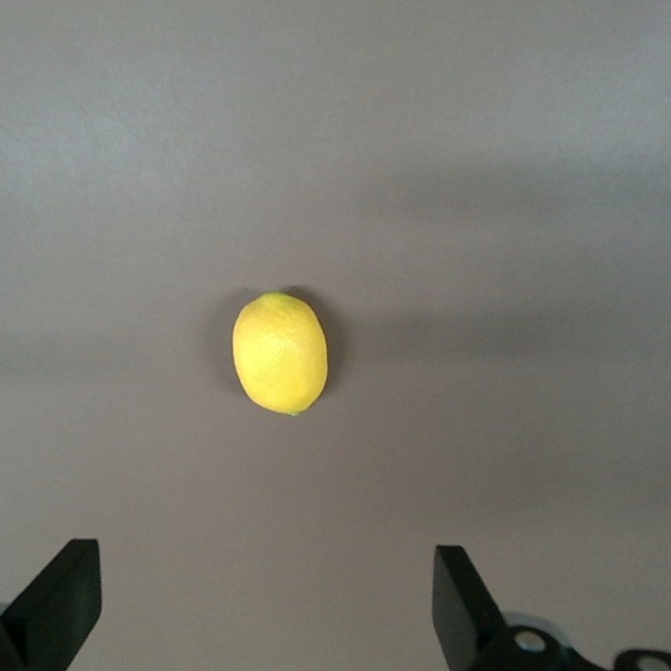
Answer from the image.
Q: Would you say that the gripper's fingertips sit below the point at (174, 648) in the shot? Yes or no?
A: No.
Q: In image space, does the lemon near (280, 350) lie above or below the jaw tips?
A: In the picture, the lemon near (280, 350) is above the jaw tips.
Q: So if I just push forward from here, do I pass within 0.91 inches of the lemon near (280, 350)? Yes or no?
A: No
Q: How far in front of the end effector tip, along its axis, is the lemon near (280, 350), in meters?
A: Estimated 0.200 meters.
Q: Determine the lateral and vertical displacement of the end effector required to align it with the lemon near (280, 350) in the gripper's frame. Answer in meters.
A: Move 0.005 meters left and 0.049 meters up.
